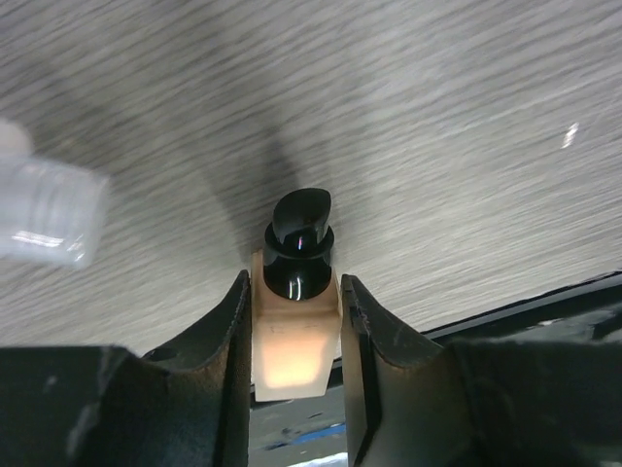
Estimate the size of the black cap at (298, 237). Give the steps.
Actual size ≈ 3.7 cm
Edge pixels: (298, 190), (298, 300)
Apparent size = 300 - 190 = 110 px
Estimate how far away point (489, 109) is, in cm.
12.1
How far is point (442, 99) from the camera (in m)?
0.116
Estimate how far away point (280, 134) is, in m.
0.118
